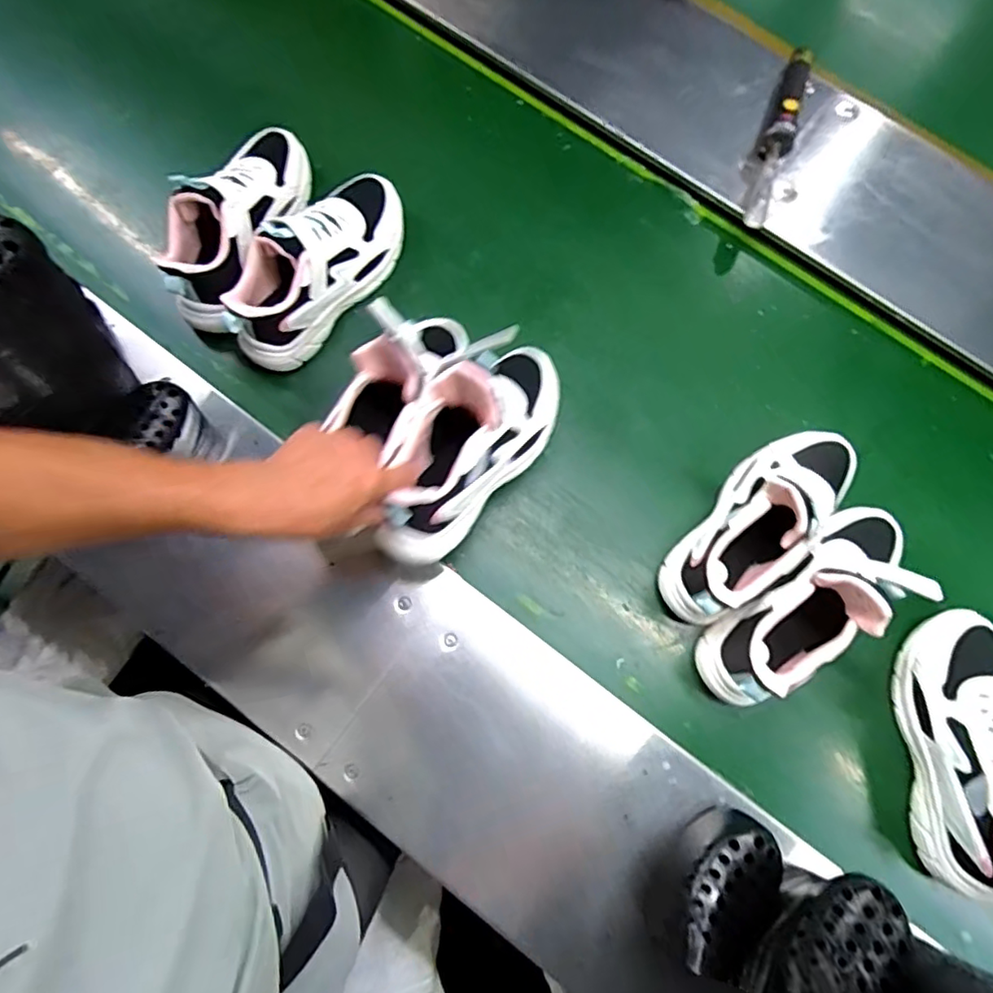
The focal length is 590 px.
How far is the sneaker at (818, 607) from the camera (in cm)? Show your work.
Edge pixels: (697, 674), (903, 545)
Real size across the line of sight ≈ 23.4 cm
Size in pixels = √((903 − 697)² + (674 − 545)²) = 243 px
Distance = focal length × real size / size in pixels = 590 × 23.4 / 243 = 56.8 cm
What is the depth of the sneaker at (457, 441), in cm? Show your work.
Edge pixels: (545, 352), (375, 541)
Real size across the line of sight ≈ 24.2 cm
Size in pixels = √((545 − 375)² + (541 − 352)²) = 254 px
Distance = focal length × real size / size in pixels = 590 × 24.2 / 254 = 56.2 cm
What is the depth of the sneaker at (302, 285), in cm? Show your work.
Edge pixels: (391, 182), (237, 345)
Real size across the line of sight ≈ 25.2 cm
Size in pixels = √((391 − 237)² + (345 − 182)²) = 224 px
Distance = focal length × real size / size in pixels = 590 × 25.2 / 224 = 66.4 cm
